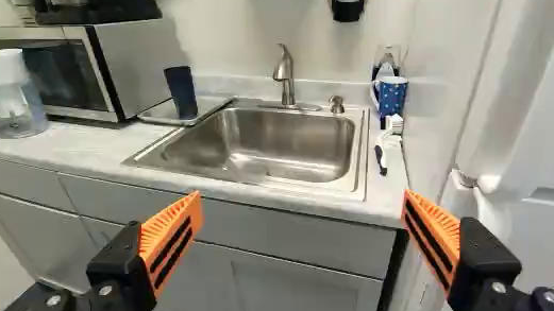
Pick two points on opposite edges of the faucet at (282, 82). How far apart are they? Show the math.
True size ≈ 23.1 cm
Opposite edges: (281, 43), (284, 106)
Apparent size = √((284 − 281)² + (106 − 43)²) = 63 px
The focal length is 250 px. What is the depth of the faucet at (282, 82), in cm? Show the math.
Distance = focal length × true size ÷ apparent size = 250 × 23.1 ÷ 63 = 91.7 cm
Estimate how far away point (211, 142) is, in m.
0.928
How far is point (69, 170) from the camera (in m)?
0.669
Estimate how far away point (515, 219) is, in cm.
27.9
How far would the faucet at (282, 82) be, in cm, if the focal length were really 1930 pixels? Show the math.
Distance = focal length × true size ÷ apparent size = 1930 × 23.1 ÷ 63 = 707.7 cm
